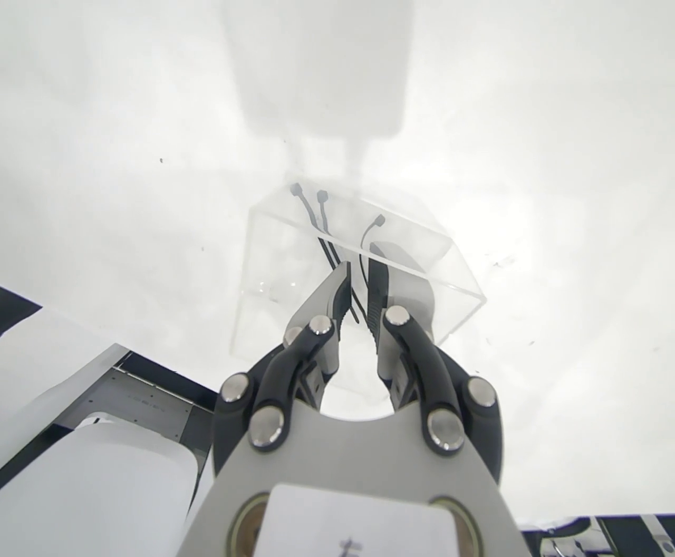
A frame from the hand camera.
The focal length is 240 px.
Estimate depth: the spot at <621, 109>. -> ~87mm
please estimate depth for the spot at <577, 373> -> ~172mm
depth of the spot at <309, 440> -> ~56mm
